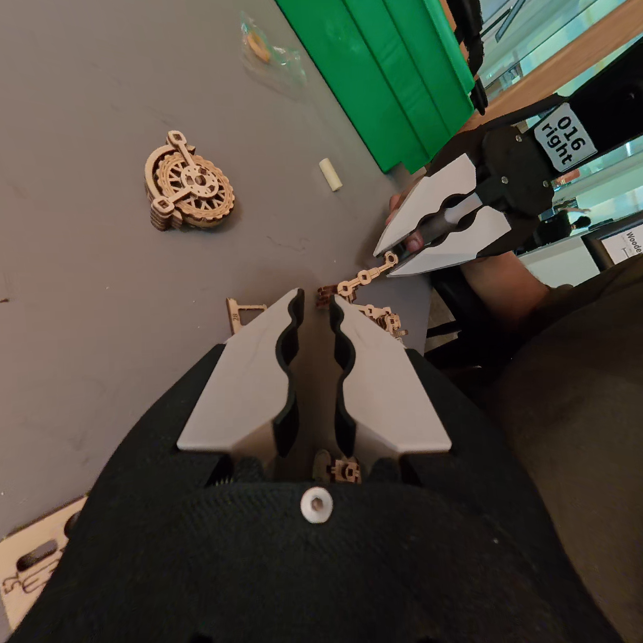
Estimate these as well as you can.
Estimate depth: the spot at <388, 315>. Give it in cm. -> 18.2 centimeters
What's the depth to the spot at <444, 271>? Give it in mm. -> 338 millimeters
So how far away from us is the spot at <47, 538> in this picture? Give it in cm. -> 7.5 centimeters
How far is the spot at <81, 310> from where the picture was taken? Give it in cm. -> 9.6 centimeters
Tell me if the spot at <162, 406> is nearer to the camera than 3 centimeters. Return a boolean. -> false
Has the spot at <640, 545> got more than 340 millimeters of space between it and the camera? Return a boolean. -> false
